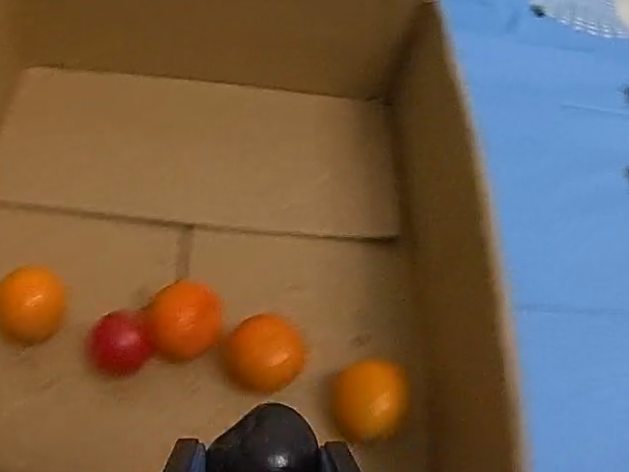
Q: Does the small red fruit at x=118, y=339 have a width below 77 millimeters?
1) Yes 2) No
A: 1)
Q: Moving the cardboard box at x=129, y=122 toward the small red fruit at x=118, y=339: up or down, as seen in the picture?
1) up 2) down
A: 2)
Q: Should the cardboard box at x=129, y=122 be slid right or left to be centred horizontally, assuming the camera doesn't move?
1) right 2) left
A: 1)
